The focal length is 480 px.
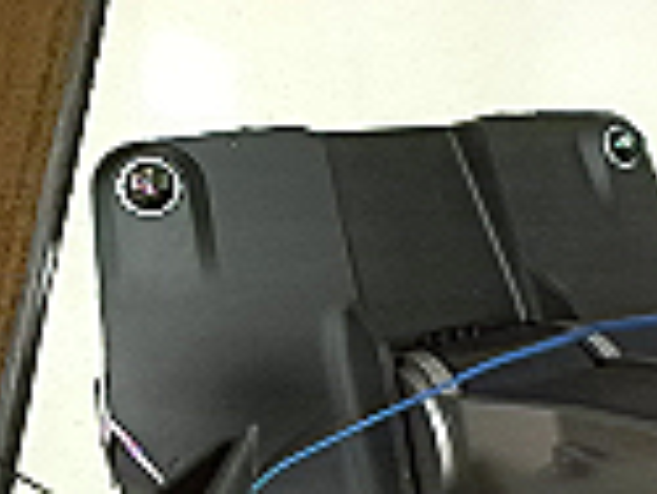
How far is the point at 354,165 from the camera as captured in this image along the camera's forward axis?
515mm

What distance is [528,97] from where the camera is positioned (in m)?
0.930

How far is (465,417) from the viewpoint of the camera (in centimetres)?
30.9

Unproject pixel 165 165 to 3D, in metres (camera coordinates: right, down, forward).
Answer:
(-0.146, -0.073, 0.425)

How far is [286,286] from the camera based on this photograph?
16.61 inches

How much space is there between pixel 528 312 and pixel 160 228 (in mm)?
362

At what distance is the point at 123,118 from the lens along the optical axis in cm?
71.8

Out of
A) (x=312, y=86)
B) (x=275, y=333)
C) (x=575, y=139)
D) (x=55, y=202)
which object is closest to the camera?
(x=275, y=333)

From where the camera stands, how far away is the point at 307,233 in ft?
1.440

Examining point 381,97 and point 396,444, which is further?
point 381,97

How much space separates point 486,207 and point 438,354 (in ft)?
0.729

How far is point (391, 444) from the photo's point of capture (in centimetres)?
35.6

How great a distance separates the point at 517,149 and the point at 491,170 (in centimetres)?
4.5

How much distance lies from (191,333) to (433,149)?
33.1cm

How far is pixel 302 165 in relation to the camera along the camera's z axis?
460 millimetres

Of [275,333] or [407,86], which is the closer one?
[275,333]

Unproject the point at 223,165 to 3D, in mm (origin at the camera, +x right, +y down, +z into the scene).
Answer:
(-98, -76, 445)

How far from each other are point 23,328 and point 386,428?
0.520 m

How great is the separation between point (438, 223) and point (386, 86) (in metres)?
0.433

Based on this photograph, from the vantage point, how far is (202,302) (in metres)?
0.407

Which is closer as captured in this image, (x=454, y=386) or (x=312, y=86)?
(x=454, y=386)

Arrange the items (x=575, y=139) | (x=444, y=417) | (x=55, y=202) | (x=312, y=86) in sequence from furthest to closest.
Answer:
(x=312, y=86), (x=55, y=202), (x=575, y=139), (x=444, y=417)

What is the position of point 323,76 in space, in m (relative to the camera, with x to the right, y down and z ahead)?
(-0.009, -0.296, 0.825)
